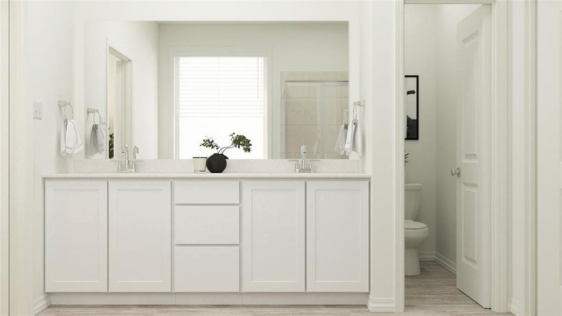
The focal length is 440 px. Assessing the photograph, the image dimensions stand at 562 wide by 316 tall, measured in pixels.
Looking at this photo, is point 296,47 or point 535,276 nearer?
point 535,276

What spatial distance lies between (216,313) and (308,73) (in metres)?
1.77

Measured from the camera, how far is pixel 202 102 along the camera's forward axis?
3.28 meters

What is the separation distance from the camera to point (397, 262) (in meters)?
2.70

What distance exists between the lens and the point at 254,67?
327 centimetres

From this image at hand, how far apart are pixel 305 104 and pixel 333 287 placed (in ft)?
4.31

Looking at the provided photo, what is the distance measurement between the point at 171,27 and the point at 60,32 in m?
0.75

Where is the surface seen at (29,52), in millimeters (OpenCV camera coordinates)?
(-1502, -629, 2615)

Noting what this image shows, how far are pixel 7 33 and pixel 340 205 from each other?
2231 mm

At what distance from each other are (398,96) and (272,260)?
1.29 metres

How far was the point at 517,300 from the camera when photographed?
2.62m

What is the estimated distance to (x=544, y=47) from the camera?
2387 mm

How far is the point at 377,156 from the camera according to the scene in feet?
8.97

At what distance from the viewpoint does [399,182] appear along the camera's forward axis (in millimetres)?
2691

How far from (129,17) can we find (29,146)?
1221 millimetres

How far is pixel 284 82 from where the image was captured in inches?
129

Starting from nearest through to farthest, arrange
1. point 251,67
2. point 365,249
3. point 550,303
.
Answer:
point 550,303
point 365,249
point 251,67

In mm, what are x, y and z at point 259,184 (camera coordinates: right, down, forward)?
(-134, 166, 2795)

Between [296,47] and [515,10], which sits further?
[296,47]

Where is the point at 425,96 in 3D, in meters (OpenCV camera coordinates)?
(1.34, -0.57, 4.07)

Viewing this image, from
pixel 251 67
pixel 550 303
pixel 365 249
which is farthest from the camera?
pixel 251 67

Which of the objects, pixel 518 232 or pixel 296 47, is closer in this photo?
pixel 518 232

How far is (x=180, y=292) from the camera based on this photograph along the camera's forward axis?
9.20ft
